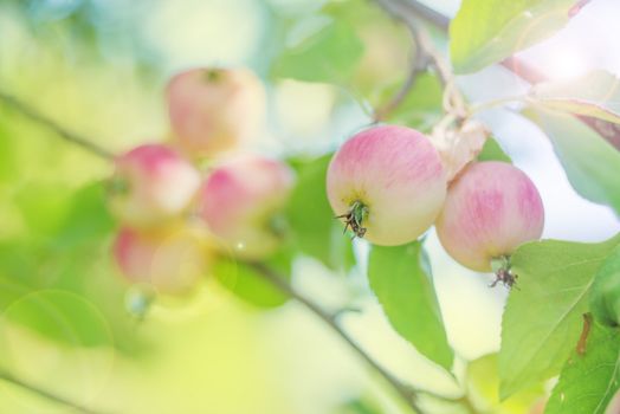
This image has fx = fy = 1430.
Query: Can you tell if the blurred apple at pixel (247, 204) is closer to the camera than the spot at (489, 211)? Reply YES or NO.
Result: NO.
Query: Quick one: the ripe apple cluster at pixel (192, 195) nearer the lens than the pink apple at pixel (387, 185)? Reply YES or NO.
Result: NO.
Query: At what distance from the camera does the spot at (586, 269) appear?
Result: 427 mm.
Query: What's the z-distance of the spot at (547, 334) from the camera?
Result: 430 mm.
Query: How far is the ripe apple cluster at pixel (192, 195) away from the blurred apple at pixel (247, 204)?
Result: 25 mm.
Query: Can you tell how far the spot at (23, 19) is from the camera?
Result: 724 mm.
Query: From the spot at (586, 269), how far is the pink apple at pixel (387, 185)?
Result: 65 mm.
